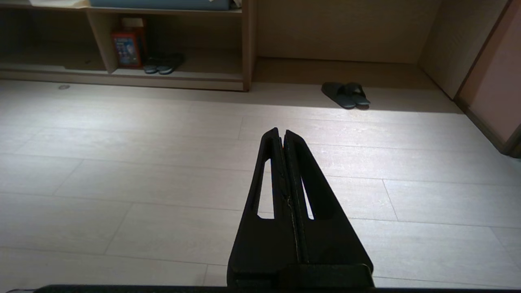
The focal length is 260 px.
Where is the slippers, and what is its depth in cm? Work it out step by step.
Position in the image: (344, 97)
Edge pixels: (325, 95), (365, 95)
Apparent span = 365 - 325 = 40 px
Actual span ≈ 22.4 cm
Distance = focal length × actual span / apparent span = 260 × 22.4 / 40 = 145.6 cm
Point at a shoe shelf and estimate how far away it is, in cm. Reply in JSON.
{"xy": [195, 83], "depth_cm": 153.2}
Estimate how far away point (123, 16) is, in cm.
157.3
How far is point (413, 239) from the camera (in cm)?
83.7
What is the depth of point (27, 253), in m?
0.774
